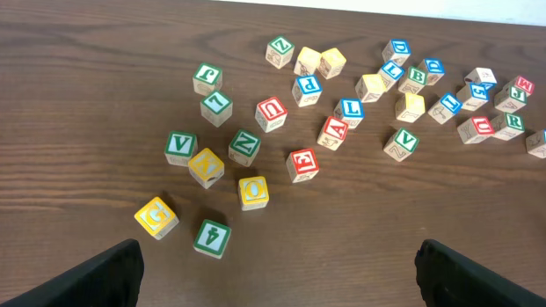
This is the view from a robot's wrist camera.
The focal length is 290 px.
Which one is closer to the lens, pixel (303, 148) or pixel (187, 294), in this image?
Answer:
pixel (187, 294)
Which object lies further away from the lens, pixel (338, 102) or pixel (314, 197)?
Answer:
pixel (338, 102)
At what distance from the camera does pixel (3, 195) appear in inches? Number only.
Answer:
12.0
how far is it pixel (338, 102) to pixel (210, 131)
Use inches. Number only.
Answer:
7.6
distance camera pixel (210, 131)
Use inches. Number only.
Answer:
14.8
